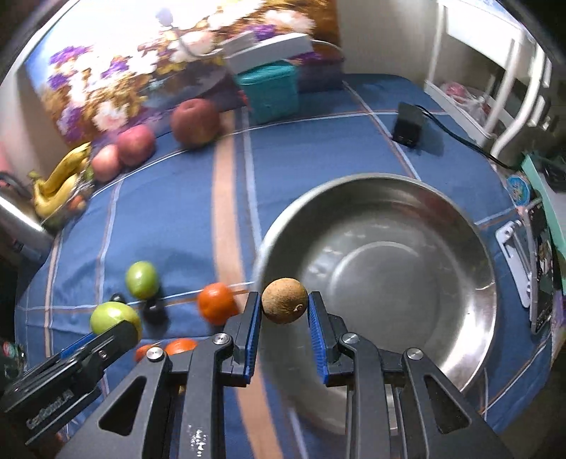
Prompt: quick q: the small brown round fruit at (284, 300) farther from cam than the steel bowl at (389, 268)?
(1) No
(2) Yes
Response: 1

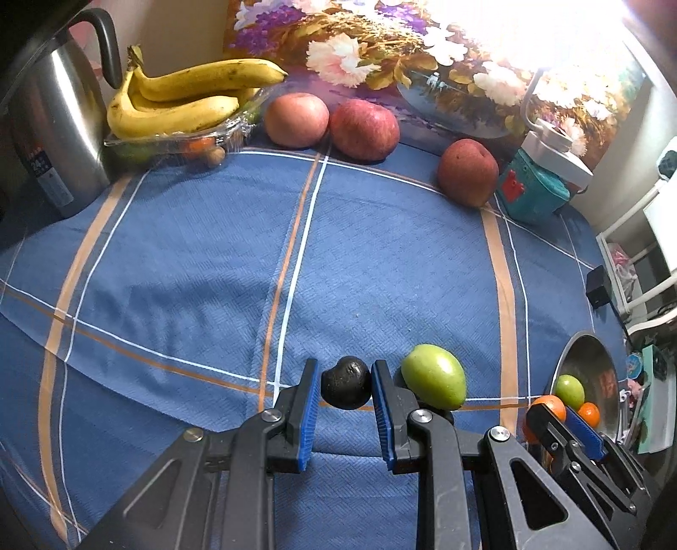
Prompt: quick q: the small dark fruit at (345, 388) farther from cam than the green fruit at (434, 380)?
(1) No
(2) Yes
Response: 1

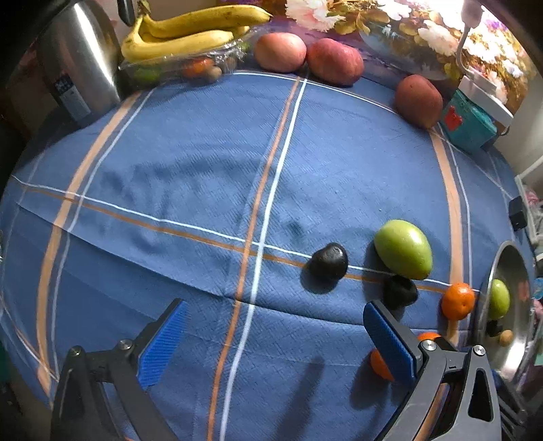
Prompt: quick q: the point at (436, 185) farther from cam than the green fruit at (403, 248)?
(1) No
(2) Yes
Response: 2

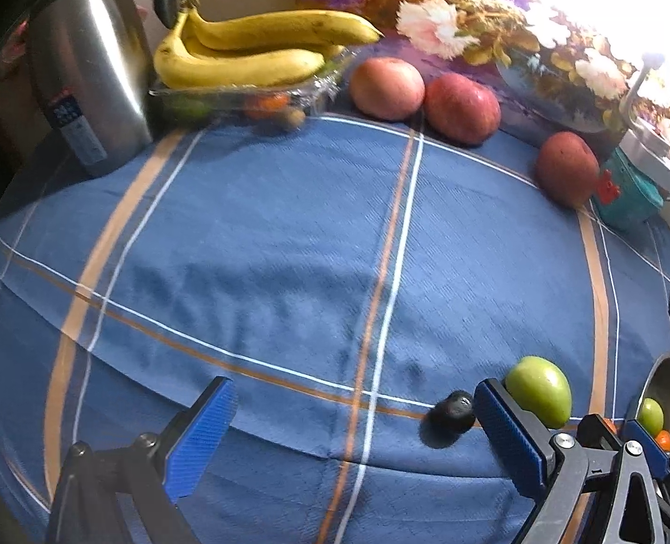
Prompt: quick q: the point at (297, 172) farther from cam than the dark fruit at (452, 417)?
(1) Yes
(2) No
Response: 1

